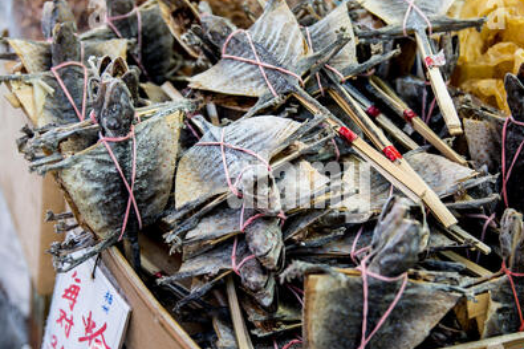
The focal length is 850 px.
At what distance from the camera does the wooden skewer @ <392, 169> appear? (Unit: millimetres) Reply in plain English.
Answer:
Maybe 716 millimetres.
